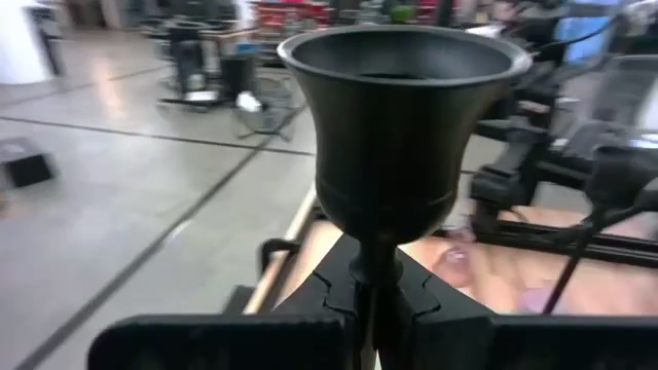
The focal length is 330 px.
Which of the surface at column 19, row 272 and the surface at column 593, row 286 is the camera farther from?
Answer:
The surface at column 19, row 272
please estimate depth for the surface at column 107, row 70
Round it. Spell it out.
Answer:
Five hundred sixteen centimetres
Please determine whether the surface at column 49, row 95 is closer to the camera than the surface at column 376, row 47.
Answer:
No
